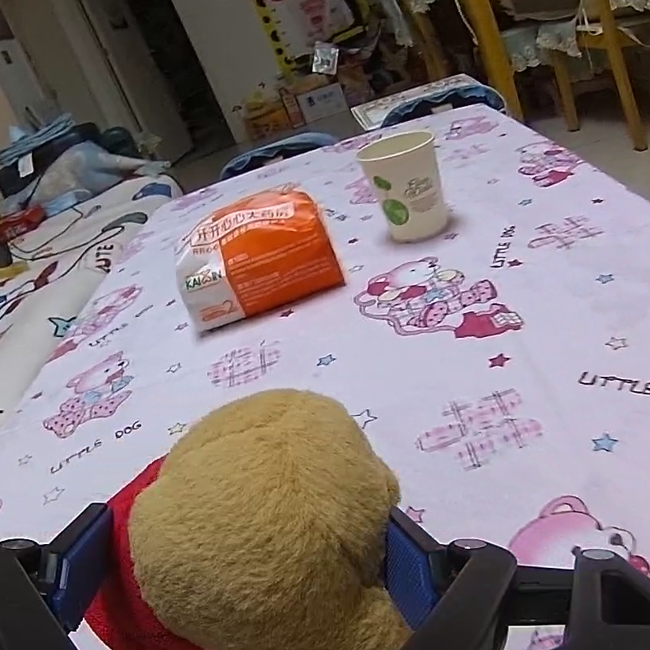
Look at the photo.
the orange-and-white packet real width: 9.9 centimeters
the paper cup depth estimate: 36.4 centimeters
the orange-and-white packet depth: 35.8 centimeters
